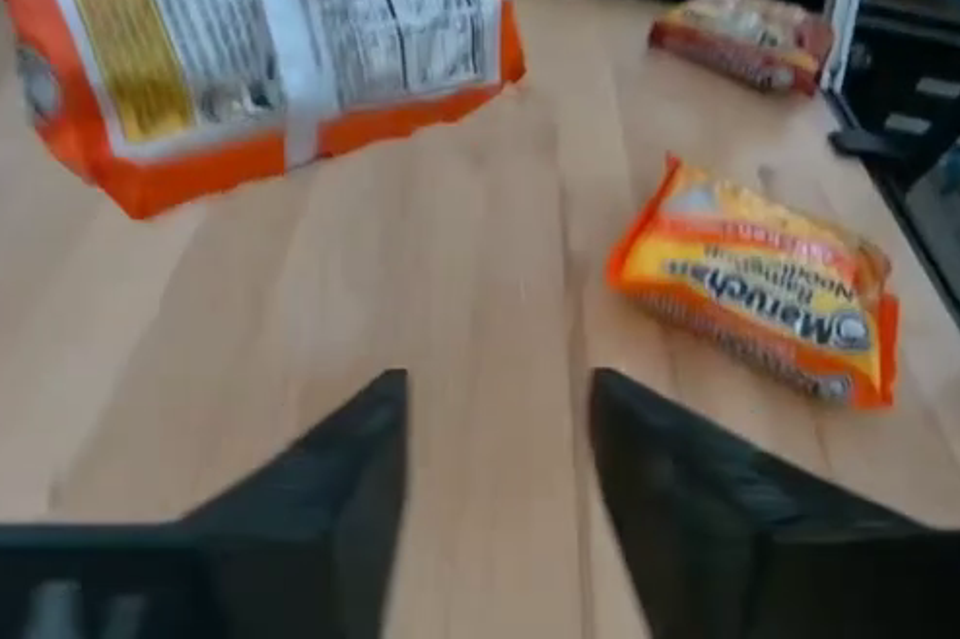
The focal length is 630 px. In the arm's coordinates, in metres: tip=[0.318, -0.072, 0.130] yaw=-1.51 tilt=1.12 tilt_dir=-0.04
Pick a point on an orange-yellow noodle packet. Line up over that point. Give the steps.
Orange-yellow noodle packet: pixel (739, 269)
Spot straight below the gripper: (398, 633)
Offset right in the image ≈ 0.152 m
Offset up in the image ≈ 0.156 m
Image right, in the arm's axes = (cos(yaw), sin(yaw)) = (cos(-1.51), sin(-1.51)) = (0.061, -0.998)
Image up, in the arm's axes = (-sin(yaw), cos(yaw)) = (0.998, 0.061)
Move = offset right × image right + offset up × image up = 0.152 × (0.061, -0.998) + 0.156 × (0.998, 0.061) = (0.165, -0.142) m
Goal = tip + move = (0.318, -0.072) + (0.165, -0.142) = (0.483, -0.214) m
Length of the move = √(0.165² + (-0.142)²) = 0.218 m
Lined up to begin with (within 0.02 m)? 0.218 ≥ 0.02, so no
